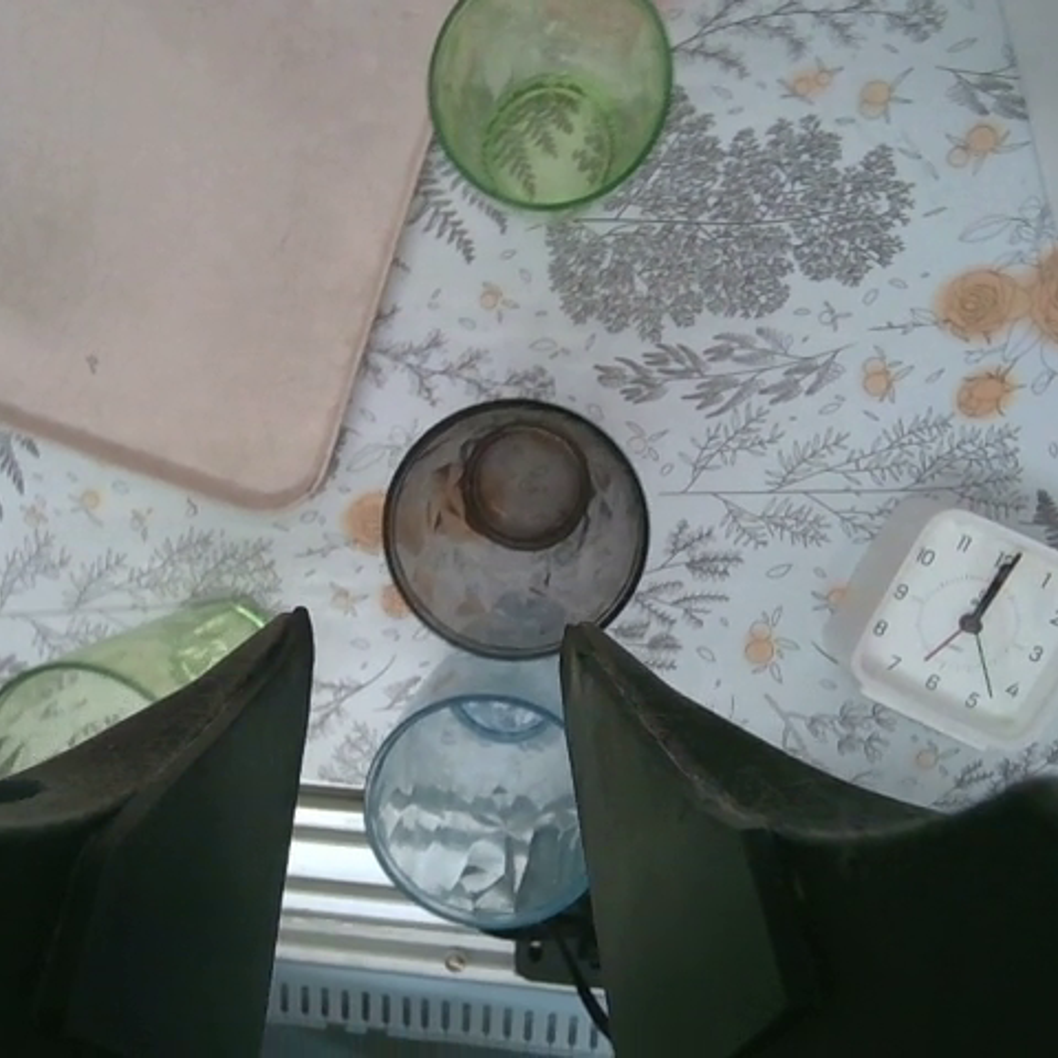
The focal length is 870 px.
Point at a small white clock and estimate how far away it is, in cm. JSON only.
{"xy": [981, 629], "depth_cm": 35.9}
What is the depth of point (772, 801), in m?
0.072
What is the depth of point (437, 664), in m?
0.425
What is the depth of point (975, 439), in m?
0.379
